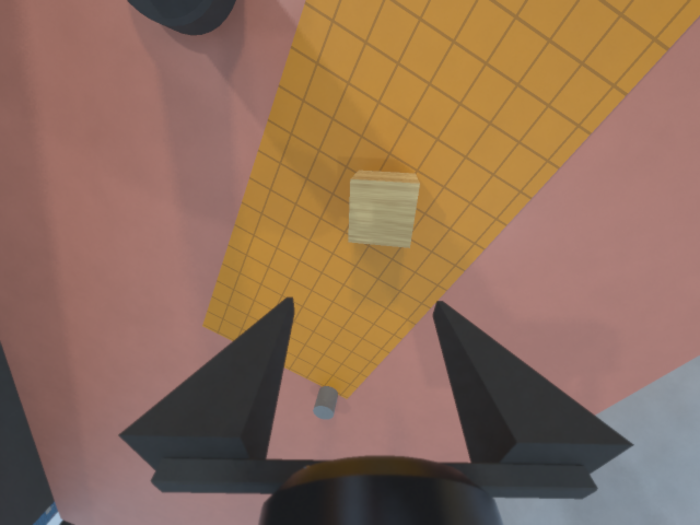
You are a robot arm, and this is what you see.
measured depth of the cube near <383, 208>: 179 millimeters
point <255, 11> depth from viewpoint: 180 millimeters
the cap near <326, 403> / the cube near <383, 208> distance: 262 millimeters
